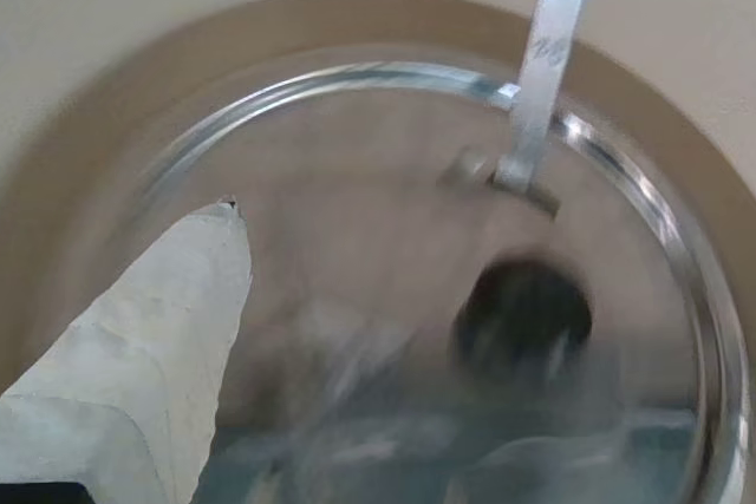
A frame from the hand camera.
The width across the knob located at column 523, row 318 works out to 0.05 meters.
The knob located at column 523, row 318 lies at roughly 0.29 meters from the camera.
